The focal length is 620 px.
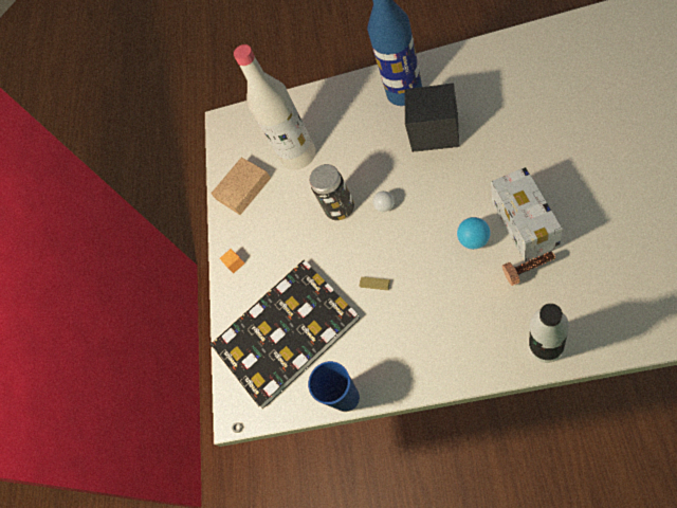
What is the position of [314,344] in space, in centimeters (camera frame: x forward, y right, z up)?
(107.9, -4.1, -15.7)

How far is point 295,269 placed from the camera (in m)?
1.15

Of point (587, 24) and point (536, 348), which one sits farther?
point (587, 24)

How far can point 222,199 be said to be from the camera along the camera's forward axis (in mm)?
1249

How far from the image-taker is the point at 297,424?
104.5cm

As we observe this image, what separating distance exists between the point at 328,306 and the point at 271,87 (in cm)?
39.6

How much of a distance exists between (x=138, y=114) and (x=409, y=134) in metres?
1.60

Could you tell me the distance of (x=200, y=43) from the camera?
2523 mm

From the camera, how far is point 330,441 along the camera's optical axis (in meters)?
1.71

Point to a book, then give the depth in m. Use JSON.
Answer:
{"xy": [284, 333], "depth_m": 1.102}

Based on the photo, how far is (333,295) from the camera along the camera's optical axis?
1.11 meters

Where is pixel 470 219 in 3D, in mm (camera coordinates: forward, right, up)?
(1067, 226, 59)

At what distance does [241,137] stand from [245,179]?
0.14m

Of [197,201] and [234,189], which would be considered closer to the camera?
[234,189]

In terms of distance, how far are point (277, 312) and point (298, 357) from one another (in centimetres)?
9.5

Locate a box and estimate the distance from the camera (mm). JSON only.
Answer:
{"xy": [432, 118], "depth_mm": 1128}

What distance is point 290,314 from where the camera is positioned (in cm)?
111.4

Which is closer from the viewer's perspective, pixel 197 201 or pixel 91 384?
pixel 91 384

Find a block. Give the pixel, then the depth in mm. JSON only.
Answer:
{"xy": [374, 283], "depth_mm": 1109}

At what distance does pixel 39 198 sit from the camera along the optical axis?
1.33m
